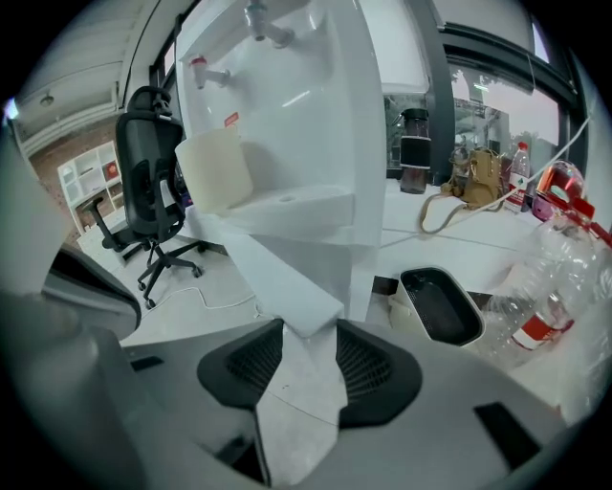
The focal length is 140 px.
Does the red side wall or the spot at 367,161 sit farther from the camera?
Not visible.
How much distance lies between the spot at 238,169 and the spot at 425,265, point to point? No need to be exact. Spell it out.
Fifty-three centimetres.
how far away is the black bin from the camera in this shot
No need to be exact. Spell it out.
Thirty-one centimetres.
